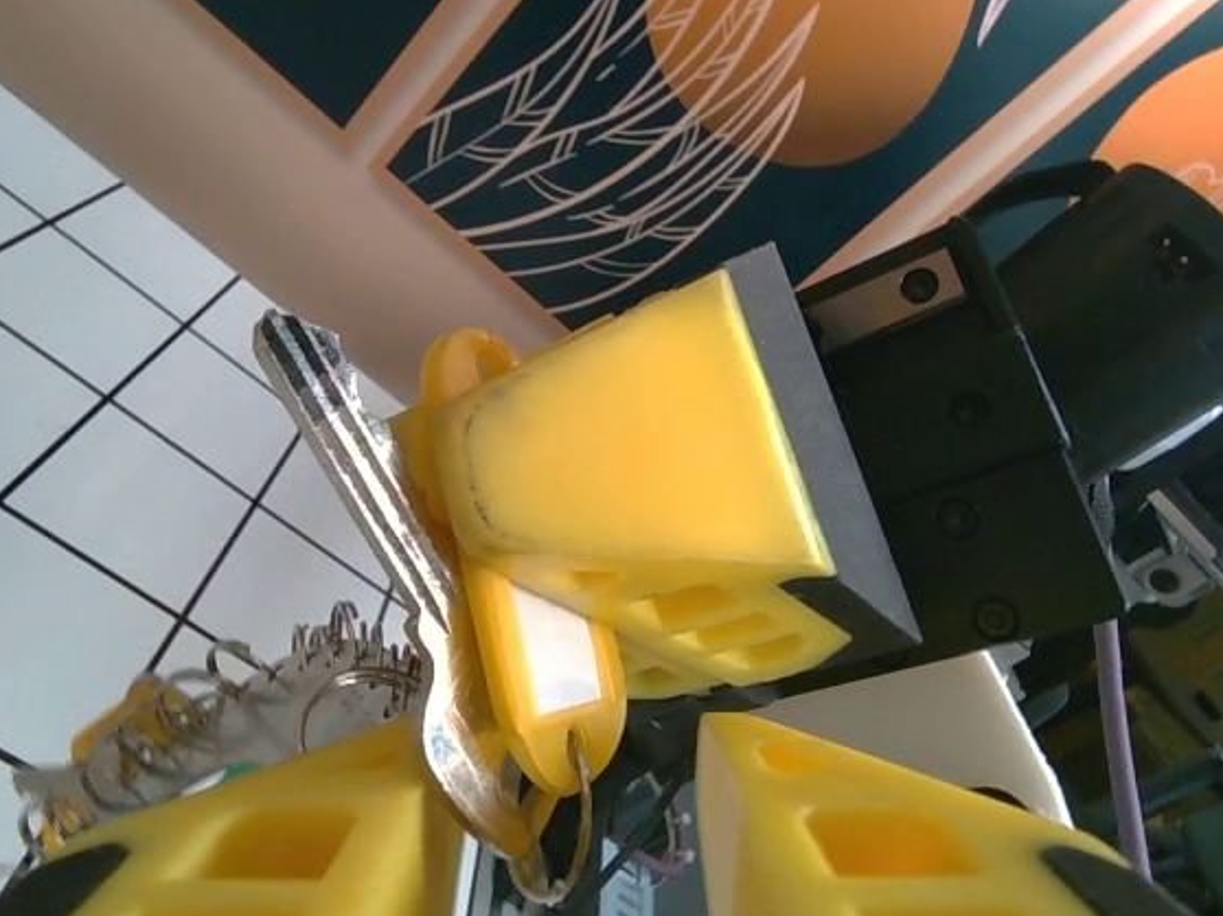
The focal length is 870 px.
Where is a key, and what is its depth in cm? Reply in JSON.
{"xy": [303, 360], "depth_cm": 7.1}
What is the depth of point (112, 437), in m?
0.470
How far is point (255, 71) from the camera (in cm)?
65.4
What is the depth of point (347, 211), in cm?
70.2
